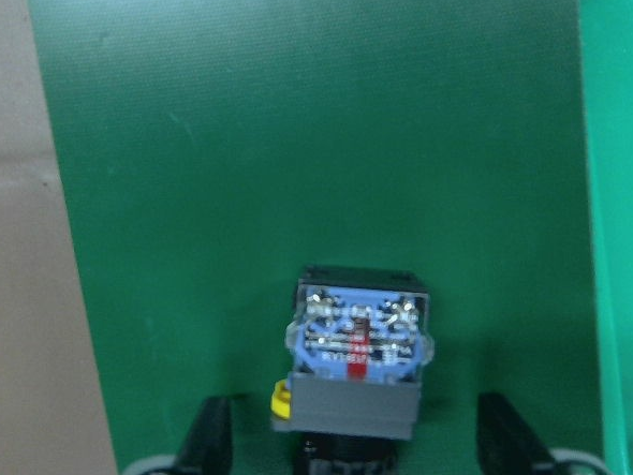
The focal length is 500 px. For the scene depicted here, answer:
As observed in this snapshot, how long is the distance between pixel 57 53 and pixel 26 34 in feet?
0.308

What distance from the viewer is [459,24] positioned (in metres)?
0.131

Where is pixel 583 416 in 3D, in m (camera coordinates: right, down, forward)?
(0.080, 0.054, 0.148)

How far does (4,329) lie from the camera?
0.738 feet

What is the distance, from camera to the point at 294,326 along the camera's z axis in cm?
13.2

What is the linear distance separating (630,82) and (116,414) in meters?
0.226

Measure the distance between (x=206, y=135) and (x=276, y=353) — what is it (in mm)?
66

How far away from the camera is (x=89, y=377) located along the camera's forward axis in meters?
0.227

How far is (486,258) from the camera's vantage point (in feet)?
0.463

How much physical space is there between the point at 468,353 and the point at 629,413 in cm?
12.7

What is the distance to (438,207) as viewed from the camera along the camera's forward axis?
0.139 meters

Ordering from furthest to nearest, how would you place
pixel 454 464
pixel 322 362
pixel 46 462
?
pixel 46 462
pixel 454 464
pixel 322 362

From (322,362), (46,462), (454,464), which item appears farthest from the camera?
(46,462)

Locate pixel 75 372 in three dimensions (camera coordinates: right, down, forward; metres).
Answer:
(-0.110, 0.062, 0.227)

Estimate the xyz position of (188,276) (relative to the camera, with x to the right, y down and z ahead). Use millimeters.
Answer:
(-37, 11, 144)

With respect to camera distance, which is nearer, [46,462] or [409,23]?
[409,23]

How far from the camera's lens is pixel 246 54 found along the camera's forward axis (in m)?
0.134

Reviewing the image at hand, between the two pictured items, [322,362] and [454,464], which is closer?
[322,362]

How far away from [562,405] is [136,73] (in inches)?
6.12

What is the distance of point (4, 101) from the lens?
0.210 m

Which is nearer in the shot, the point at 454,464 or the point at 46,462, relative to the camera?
the point at 454,464

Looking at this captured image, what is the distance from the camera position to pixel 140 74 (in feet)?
0.443

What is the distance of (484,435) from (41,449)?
0.203 metres
